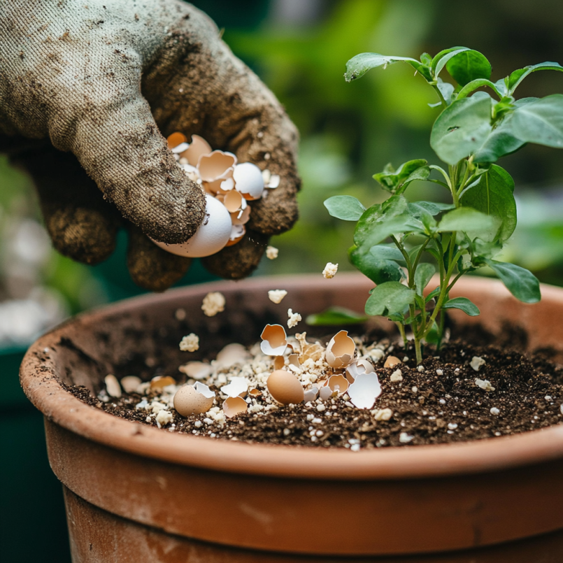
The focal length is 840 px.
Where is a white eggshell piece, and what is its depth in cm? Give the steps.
Position in the image: (205, 233)
Opposite edges: (178, 255), (228, 212)
Size in pixels = sqrt((228 - 178)^2 + (255 - 212)^2) = 66 px
Real size: about 4.0 cm
Distance from the camera = focal length * real size / size in pixels = 840 * 4.0 / 66 = 50.9 cm
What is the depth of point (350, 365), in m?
0.506
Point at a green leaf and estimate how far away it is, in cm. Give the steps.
Position in the image: (377, 61)
Opposite edges: (346, 65), (425, 65)
Size in pixels = 425 - 346 = 79 px
Real size: about 4.5 cm
Distance from the camera = focal length * real size / size in pixels = 840 * 4.5 / 79 = 47.8 cm
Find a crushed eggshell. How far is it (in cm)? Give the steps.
Position in the image: (193, 399)
Opposite edges: (174, 404), (214, 394)
Size in pixels = sqrt((214 - 174)^2 + (404 - 394)^2) = 41 px
Real size: about 2.4 cm
Distance from the camera = focal length * real size / size in pixels = 840 * 2.4 / 41 = 49.2 cm
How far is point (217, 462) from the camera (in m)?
0.398
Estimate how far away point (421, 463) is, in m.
0.389
